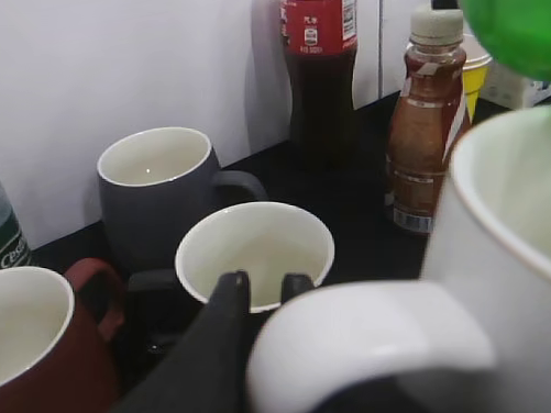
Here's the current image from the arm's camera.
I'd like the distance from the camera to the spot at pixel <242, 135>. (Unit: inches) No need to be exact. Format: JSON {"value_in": 19}
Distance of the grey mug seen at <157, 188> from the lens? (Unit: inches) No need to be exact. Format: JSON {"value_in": 13}
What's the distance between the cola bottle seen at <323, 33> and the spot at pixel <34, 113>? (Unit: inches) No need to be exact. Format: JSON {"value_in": 8}
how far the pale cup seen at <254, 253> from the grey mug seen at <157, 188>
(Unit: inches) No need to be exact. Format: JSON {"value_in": 3}
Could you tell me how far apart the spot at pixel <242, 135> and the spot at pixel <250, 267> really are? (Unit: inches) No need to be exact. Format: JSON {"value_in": 8}
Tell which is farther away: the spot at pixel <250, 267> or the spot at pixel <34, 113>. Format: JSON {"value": "spot at pixel <34, 113>"}
